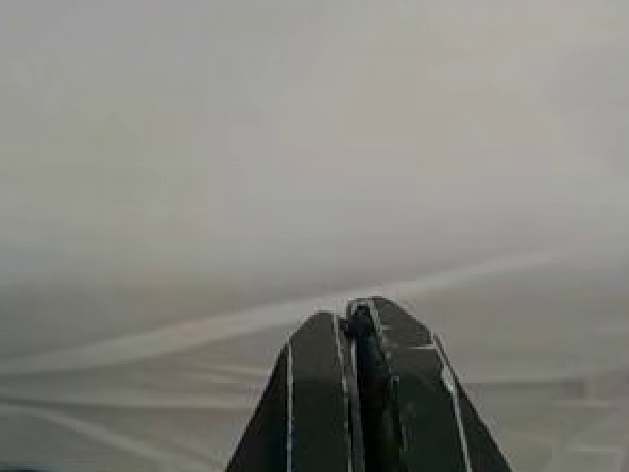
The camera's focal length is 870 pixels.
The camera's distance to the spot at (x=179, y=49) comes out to 28.8 cm.
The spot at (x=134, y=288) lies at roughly 26.4 cm from the camera.
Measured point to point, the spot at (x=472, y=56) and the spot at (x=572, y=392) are 11.7 cm apart.
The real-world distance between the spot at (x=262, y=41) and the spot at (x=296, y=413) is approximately 22.2 cm.
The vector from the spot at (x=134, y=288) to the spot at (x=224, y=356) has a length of 3.8 cm.
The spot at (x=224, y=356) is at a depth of 28.0 cm.
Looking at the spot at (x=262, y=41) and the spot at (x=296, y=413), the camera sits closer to the spot at (x=296, y=413).
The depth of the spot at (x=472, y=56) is 27.5 cm.
